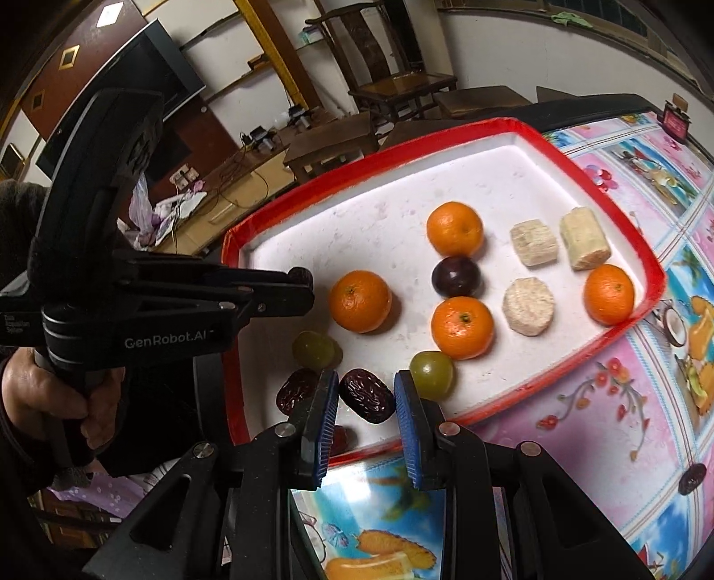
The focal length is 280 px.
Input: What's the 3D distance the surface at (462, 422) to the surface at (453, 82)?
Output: 147.3 centimeters
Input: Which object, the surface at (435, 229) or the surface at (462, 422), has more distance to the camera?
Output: the surface at (435, 229)
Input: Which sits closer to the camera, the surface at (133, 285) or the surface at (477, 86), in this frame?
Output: the surface at (133, 285)
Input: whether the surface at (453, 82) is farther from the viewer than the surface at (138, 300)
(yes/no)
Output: yes
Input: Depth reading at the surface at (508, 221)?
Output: 17.5 centimeters
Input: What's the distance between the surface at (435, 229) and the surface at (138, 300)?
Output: 15.6 centimeters
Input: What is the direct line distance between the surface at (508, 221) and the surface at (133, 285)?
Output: 22.9 centimeters
